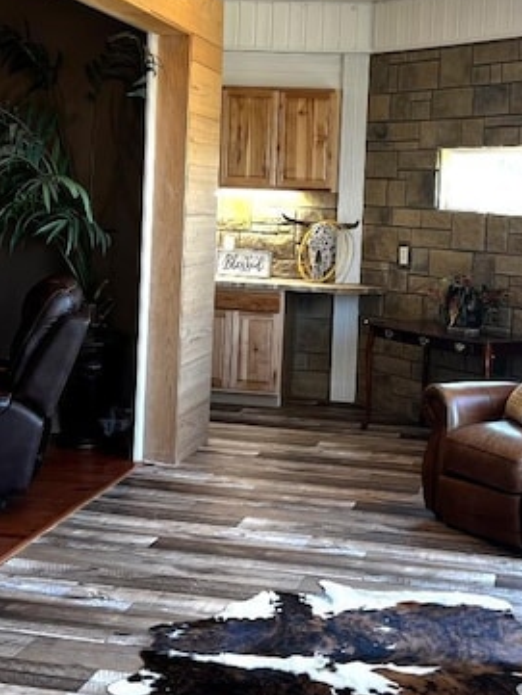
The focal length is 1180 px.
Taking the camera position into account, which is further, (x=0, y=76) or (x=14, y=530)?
(x=0, y=76)

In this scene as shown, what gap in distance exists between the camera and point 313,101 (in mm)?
8230

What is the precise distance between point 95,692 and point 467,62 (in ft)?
17.2

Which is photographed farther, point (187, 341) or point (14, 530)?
point (187, 341)

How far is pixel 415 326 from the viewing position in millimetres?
7346

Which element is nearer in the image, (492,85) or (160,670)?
(160,670)

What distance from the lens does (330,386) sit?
8.44m

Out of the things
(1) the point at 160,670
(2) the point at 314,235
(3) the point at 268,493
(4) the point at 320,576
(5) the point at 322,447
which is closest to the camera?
(1) the point at 160,670

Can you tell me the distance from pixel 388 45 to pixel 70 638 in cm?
535

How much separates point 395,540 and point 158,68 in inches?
108

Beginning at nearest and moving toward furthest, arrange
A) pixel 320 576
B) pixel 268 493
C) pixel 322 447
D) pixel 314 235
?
pixel 320 576, pixel 268 493, pixel 322 447, pixel 314 235

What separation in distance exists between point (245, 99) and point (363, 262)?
56.4 inches

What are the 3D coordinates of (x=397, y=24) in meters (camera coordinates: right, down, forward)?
(0.94, -2.21, 7.94)

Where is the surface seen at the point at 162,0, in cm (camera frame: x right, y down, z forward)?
(-47, -167, 561)

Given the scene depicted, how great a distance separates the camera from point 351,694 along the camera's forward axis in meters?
3.55

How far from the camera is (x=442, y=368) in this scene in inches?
304

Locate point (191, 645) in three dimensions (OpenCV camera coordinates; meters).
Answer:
(-0.22, 0.96, 3.84)

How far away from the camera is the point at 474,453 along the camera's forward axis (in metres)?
5.26

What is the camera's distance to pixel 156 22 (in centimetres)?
570

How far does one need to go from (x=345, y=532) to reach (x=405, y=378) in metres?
2.86

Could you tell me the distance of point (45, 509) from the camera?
540 centimetres

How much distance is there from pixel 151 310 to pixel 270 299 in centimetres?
183

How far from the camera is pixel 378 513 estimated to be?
222 inches
